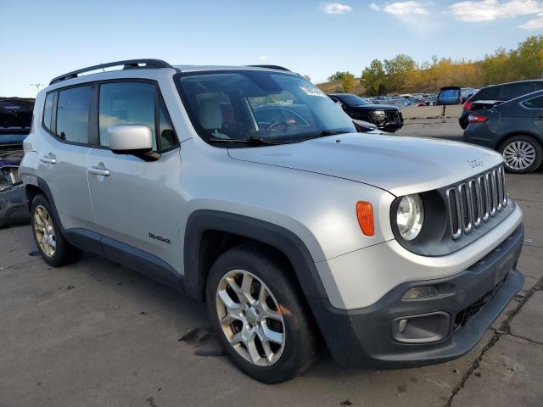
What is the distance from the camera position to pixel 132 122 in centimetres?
331

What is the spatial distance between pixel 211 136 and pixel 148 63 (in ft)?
2.93

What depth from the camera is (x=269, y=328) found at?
2.49 meters

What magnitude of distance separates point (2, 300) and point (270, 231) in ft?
10.0

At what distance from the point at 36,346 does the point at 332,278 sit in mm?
2315

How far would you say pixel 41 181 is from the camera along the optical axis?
14.2 feet

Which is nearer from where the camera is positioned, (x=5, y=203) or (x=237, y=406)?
(x=237, y=406)

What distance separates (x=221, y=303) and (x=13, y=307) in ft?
7.39

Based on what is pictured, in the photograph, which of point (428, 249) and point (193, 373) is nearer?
point (428, 249)

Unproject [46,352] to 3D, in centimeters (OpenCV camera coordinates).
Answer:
(-153, 101, 310)

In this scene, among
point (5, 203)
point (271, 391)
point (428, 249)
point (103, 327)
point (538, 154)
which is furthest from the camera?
point (538, 154)

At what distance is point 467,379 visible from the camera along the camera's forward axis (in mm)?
2547

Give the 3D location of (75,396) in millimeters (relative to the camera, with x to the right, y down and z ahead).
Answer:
(-1122, 1103, 2605)

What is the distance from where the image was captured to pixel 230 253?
251 cm

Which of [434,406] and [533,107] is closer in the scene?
[434,406]

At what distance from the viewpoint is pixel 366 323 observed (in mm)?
2066

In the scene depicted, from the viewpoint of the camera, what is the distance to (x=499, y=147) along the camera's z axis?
330 inches

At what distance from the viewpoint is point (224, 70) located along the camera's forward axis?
3402 mm

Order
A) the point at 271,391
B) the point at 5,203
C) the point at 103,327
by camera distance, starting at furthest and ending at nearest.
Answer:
the point at 5,203 > the point at 103,327 > the point at 271,391

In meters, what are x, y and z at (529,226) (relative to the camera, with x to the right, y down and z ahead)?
(2.93, 0.27, 5.18)

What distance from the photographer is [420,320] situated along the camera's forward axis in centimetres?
212

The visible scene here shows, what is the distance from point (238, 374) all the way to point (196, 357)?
0.36 meters

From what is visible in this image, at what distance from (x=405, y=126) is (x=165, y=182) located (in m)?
18.5
